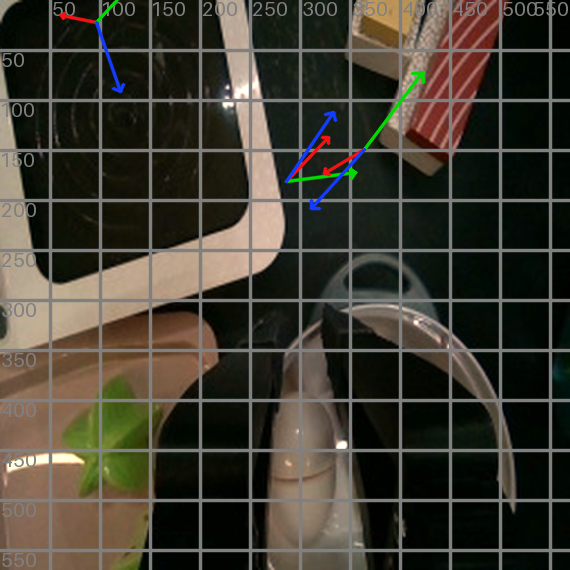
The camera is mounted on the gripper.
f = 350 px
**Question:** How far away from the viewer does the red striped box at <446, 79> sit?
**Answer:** 7.9 inches

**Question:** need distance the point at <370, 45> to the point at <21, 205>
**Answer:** 8.4 inches

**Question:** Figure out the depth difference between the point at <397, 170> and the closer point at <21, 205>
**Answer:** 1.5 inches

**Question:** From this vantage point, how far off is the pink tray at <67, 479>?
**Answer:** 8.9 inches

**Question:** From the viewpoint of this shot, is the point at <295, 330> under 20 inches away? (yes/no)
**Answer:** yes

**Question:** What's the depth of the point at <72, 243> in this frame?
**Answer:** 7.6 inches

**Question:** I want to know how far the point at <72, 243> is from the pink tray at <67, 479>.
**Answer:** 4.7 inches

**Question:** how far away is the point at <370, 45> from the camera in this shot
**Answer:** 8.4 inches

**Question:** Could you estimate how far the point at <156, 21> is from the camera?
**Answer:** 7.9 inches

